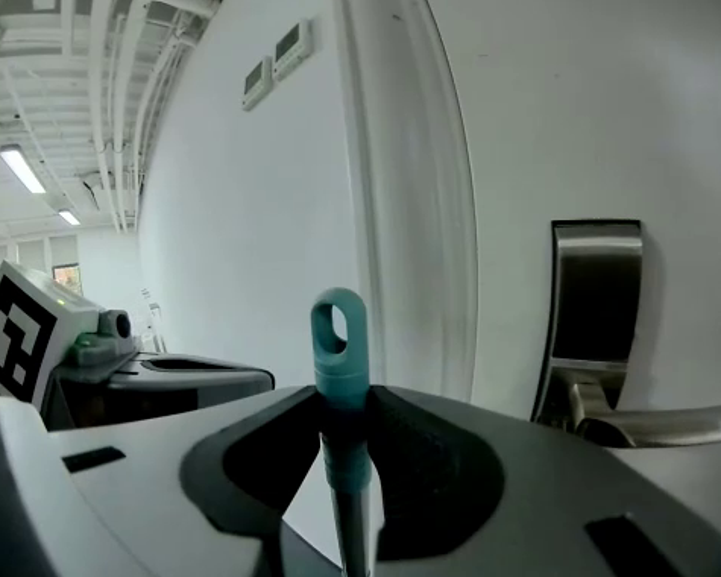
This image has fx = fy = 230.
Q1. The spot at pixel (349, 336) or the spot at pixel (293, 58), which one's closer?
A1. spot at pixel (349, 336)

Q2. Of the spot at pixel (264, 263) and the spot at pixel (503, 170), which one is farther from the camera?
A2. spot at pixel (264, 263)

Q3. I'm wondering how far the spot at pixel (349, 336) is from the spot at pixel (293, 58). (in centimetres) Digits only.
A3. 43.7

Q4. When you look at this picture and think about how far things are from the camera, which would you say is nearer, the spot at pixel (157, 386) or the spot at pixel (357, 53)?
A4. spot at pixel (157, 386)

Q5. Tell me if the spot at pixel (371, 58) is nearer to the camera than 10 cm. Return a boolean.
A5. false

